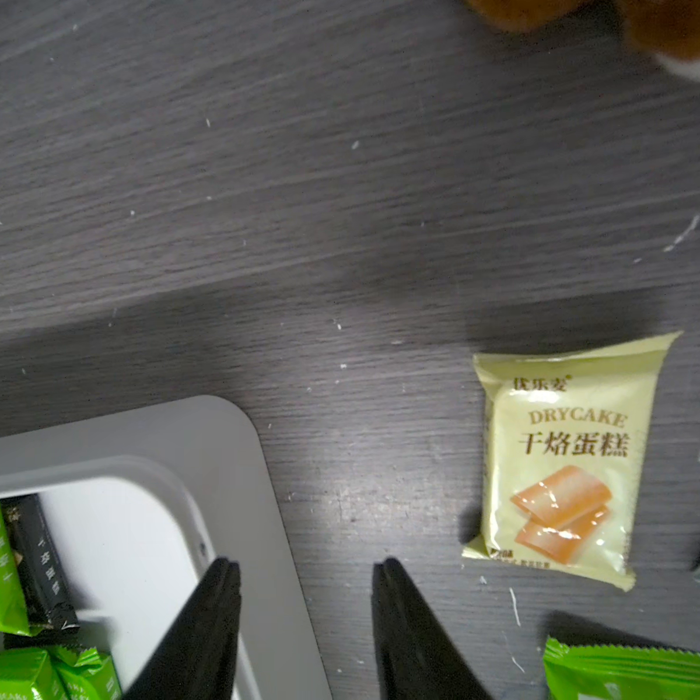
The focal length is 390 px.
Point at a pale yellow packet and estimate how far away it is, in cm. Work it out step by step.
Location: (567, 459)
Edges: (536, 567), (574, 354)
Span in the image = √((574 − 536)² + (567 − 354)²) = 216 px
True span ≈ 7.0 cm
Depth = focal length × true span / span in the image = 390 × 7.0 / 216 = 12.6 cm
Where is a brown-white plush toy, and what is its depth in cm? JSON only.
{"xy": [681, 31], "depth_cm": 8.5}
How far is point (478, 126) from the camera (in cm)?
12.3
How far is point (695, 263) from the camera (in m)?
0.118
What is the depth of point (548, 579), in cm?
15.2
